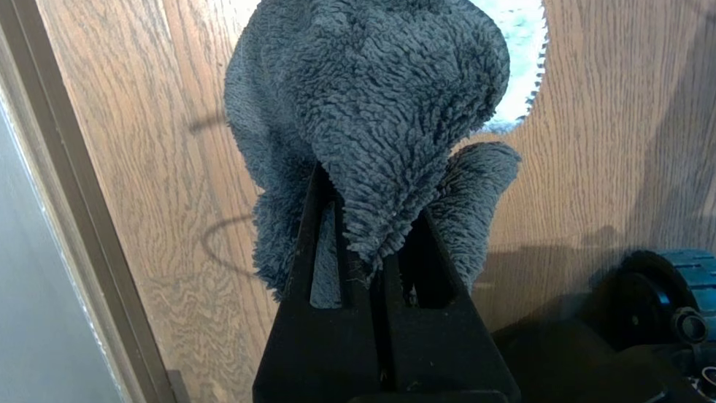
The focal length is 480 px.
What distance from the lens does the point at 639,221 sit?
1.780ft

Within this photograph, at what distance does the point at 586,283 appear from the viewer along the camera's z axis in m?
0.577

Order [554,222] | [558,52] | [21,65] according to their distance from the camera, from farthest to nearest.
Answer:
[554,222]
[558,52]
[21,65]

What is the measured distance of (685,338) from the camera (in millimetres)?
392

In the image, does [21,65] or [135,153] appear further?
[135,153]

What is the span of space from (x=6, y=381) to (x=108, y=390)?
145 mm

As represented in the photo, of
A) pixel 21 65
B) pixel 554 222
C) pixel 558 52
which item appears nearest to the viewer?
pixel 21 65

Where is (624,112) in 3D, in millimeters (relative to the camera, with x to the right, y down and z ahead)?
(262, -89, 488)

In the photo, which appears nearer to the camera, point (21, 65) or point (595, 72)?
point (21, 65)

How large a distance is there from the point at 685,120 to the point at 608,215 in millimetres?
118

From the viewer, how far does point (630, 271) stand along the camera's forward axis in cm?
53.7

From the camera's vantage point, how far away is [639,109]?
19.16 inches

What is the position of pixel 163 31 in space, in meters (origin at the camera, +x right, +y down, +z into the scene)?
(-0.185, -0.161, 0.428)

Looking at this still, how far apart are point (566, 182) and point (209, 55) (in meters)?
0.390

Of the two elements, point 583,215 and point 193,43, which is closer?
point 193,43

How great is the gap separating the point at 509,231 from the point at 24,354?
0.491m

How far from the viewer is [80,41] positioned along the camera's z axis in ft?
1.399

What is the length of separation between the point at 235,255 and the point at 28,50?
11.29 inches

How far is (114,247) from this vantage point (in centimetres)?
51.1

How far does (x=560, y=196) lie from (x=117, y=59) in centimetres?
47.6

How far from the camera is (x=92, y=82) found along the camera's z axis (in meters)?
0.443

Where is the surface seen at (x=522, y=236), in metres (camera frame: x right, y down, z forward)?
(0.181, 0.038, 0.545)

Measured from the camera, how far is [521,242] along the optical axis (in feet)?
1.800
